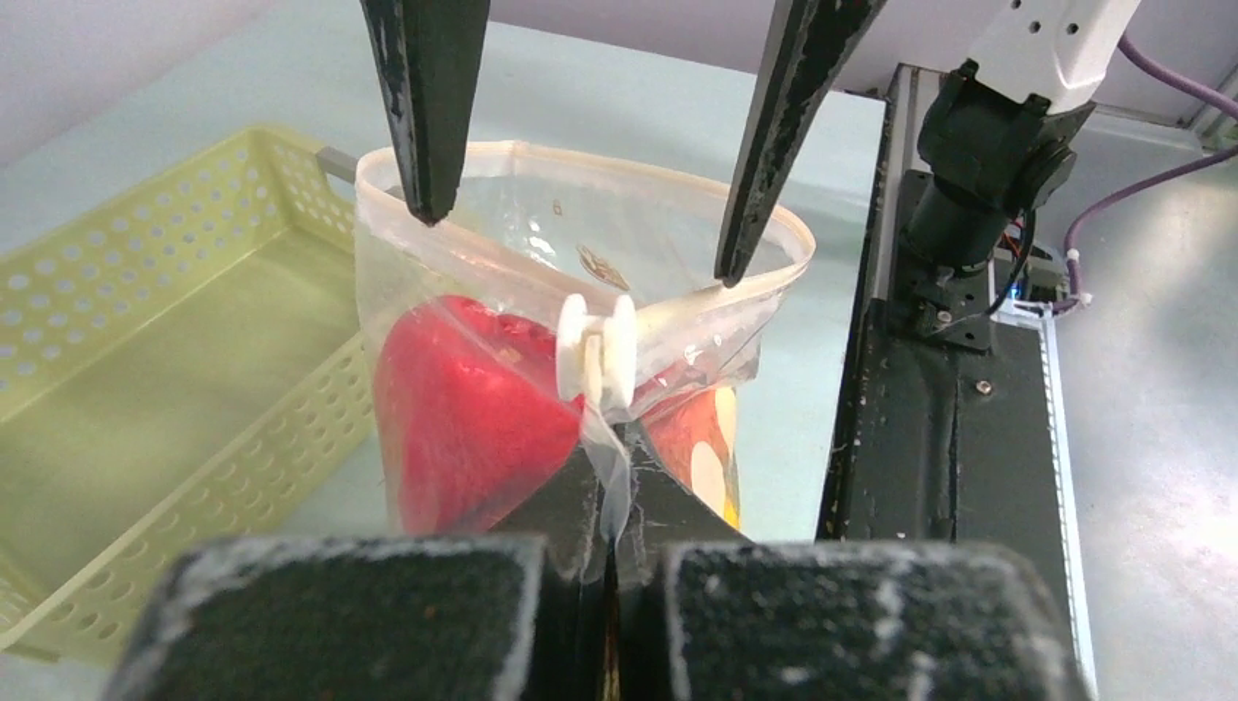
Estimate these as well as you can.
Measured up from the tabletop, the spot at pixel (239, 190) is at 0.049 m.
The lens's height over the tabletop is 0.334 m.
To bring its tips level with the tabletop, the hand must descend 0.206 m.
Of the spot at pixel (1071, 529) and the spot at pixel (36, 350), the spot at pixel (36, 350) is higher.
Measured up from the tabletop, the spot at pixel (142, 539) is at 0.073 m.
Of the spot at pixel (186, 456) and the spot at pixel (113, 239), the spot at pixel (113, 239) is higher.
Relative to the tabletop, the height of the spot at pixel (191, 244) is 0.035 m.
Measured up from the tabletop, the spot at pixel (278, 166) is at 0.056 m.
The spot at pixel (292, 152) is 0.075 m above the tabletop.
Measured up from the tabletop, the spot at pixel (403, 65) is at 0.280 m.
